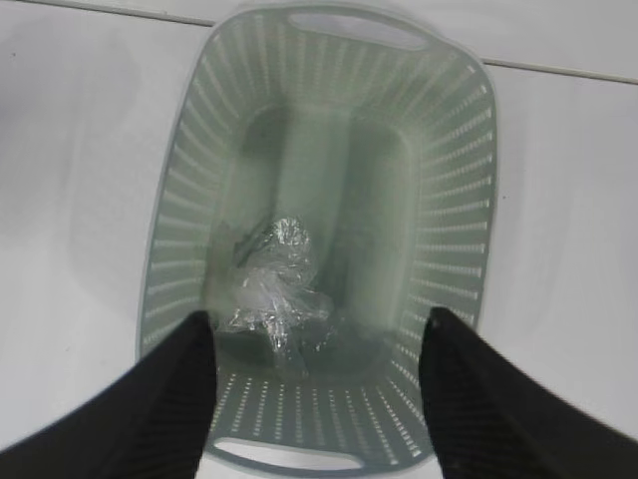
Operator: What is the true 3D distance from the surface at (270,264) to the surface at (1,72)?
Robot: around 208 mm
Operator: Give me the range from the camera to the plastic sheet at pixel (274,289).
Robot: around 275 mm
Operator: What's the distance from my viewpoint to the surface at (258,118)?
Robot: around 309 mm
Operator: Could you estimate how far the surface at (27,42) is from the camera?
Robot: around 308 mm
